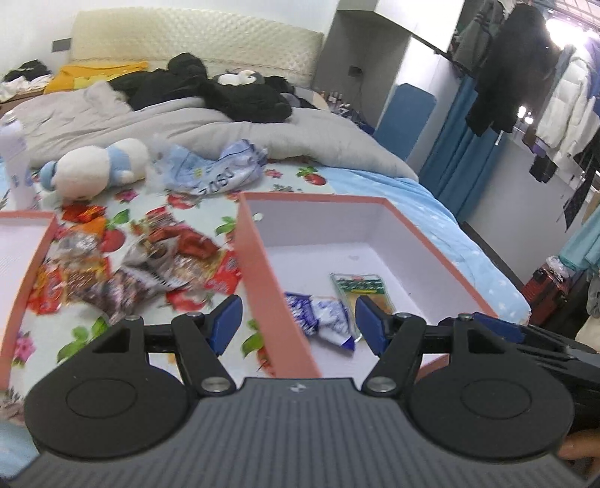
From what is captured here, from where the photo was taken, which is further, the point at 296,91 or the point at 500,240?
the point at 500,240

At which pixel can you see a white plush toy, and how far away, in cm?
(94,173), 42.6 cm

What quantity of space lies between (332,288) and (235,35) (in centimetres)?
183.1

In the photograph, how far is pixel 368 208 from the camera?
554mm

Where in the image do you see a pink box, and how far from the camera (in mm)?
(259,259), 346 mm

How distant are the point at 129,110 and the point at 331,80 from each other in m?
1.677

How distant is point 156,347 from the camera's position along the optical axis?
8.5 centimetres

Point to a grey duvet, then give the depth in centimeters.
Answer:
[188, 124], 68.1 centimeters

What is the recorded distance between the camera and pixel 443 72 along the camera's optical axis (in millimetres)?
1729

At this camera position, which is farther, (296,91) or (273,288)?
(296,91)

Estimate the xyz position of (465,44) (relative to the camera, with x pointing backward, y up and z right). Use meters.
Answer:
(-1.056, 1.043, 0.906)

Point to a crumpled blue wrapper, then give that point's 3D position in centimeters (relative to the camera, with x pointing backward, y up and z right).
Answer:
[214, 169], at (-57.8, 14.4, -18.5)

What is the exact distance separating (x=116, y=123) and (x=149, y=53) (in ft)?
4.091

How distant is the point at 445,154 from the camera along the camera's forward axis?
7.109ft

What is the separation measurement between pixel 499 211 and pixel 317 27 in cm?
203.7

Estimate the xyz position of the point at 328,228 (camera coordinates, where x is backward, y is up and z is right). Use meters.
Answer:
(-0.547, 0.015, 0.056)

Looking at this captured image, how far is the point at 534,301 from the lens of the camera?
117.7 centimetres

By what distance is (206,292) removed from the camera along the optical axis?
0.401 meters

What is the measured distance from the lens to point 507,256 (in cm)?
182.8

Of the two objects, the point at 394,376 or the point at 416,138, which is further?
the point at 416,138

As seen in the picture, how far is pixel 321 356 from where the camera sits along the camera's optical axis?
1.179ft
